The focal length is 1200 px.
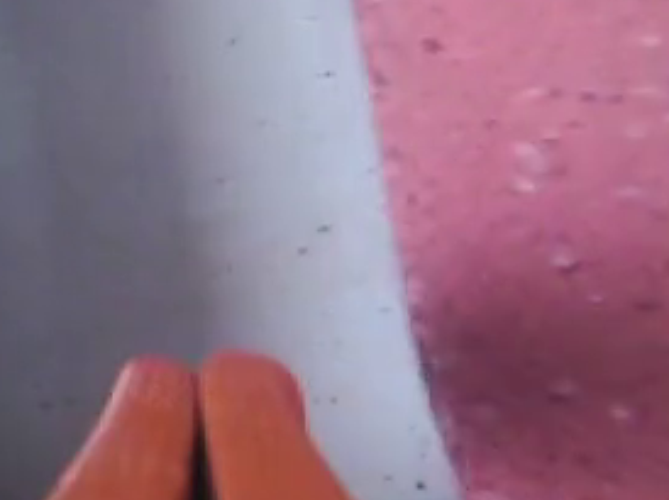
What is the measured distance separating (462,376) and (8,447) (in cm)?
9.2

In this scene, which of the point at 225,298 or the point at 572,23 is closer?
the point at 572,23

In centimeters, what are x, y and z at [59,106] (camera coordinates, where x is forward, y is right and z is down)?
(19.5, -4.5, -2.4)

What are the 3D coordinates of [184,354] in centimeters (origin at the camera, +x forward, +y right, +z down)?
(19.8, -2.5, 1.7)

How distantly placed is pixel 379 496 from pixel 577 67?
0.280 ft

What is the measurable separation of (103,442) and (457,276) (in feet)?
0.195

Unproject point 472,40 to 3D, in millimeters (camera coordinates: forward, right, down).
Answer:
(141, 16, -25)

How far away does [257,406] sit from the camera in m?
0.104

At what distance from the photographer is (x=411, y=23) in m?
0.142

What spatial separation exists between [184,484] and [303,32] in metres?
0.111

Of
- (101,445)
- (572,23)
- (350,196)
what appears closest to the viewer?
(101,445)

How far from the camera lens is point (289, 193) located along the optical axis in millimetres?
193

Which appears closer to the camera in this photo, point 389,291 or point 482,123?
point 482,123

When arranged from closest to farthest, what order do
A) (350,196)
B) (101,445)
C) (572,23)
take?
(101,445), (572,23), (350,196)

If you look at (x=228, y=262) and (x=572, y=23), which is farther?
(x=228, y=262)

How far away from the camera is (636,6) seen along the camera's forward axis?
0.457 feet

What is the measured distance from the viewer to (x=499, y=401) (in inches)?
5.74

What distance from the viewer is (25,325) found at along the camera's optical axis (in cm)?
20.0

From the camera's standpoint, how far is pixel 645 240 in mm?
142

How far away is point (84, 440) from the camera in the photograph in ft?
0.662

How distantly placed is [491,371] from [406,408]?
0.170 feet

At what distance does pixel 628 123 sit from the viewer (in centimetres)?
14.1

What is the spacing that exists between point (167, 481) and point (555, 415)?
0.066 meters
